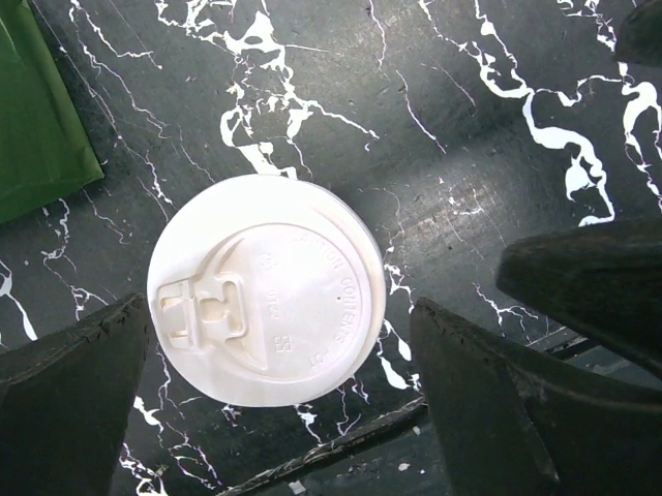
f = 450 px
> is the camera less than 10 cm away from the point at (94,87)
no
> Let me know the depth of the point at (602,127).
26.1 cm
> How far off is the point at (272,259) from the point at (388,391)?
17.4 cm
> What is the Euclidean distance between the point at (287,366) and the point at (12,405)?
9.9 cm
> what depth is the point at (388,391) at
29.4 cm
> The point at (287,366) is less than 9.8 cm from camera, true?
no
